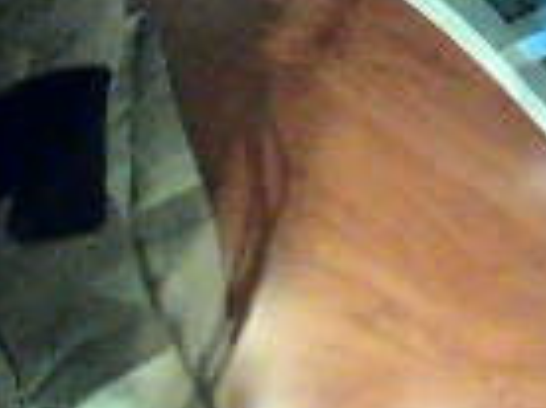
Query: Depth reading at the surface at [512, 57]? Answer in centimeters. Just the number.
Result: 53
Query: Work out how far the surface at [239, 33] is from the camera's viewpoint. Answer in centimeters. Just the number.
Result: 23
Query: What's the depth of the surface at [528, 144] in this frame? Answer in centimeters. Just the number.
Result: 25
